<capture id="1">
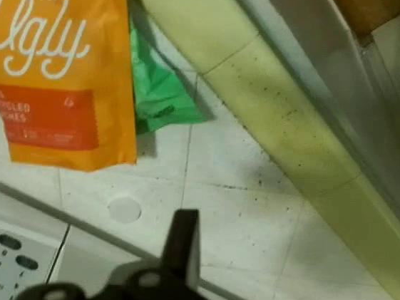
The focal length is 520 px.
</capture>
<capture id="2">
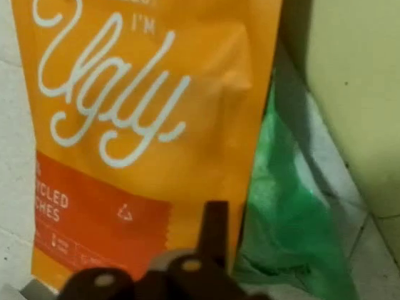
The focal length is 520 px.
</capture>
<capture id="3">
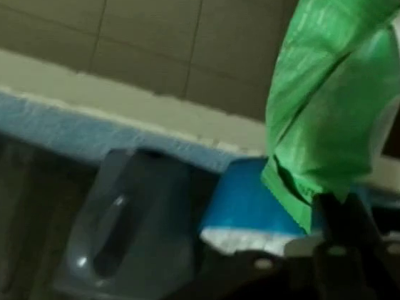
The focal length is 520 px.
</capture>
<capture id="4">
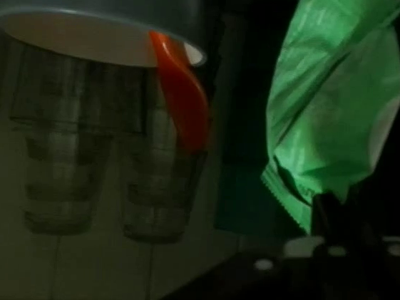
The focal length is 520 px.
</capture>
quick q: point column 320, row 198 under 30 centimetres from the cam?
yes
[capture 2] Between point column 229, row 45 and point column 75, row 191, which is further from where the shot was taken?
point column 75, row 191
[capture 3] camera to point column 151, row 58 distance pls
61.3 centimetres
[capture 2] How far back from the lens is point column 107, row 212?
20.0 centimetres
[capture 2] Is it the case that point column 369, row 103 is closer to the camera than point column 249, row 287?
yes
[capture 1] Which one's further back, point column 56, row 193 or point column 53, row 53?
point column 56, row 193
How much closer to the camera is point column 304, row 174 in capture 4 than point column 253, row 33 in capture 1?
21.7 centimetres
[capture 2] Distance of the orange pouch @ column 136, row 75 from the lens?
19.0 centimetres
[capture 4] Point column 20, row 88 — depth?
39.5 centimetres
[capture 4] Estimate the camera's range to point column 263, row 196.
43.1 centimetres
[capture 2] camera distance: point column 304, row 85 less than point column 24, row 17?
yes
